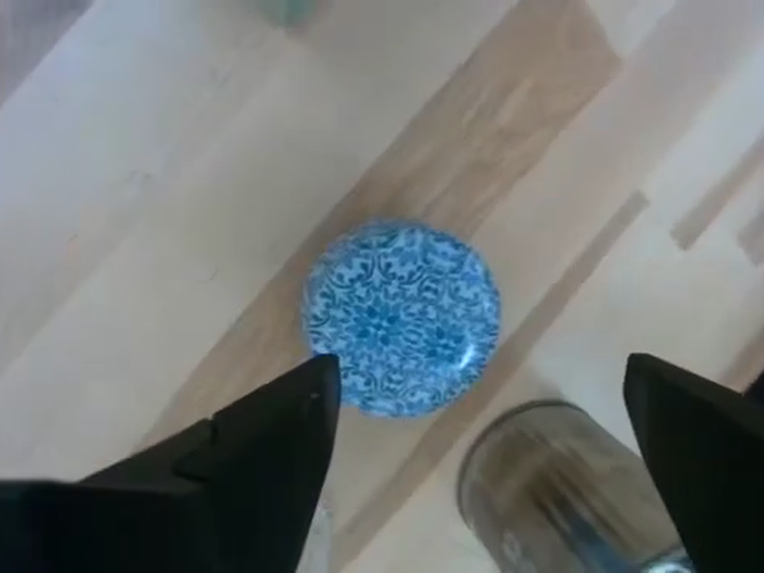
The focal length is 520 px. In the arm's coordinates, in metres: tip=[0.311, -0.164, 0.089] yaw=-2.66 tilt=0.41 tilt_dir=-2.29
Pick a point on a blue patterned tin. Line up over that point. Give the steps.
Blue patterned tin: pixel (401, 320)
Going straight down, the gripper lands at: (402, 316)
Gap right in the image ≈ 0.000 m
Gap up in the image ≈ -0.001 m
Image right, in the arm's axes = (cos(yaw), sin(yaw)) = (cos(-2.66), sin(-2.66)) = (-0.886, -0.463)
Image up, in the arm's axes = (-sin(yaw), cos(yaw)) = (0.463, -0.886)
Move = gap right · image right + gap up · image up = 0.000 · (-0.886, -0.463) + (-0.001) · (0.463, -0.886) = (0.000, 0.001) m
Target = tip + move = (0.311, -0.164) + (0.000, 0.001) = (0.311, -0.163) m
Distance to move = √(0.000² + 0.001²) = 0.001 m
Lined up to begin with (within 0.02 m)? 0.001 < 0.02, so yes
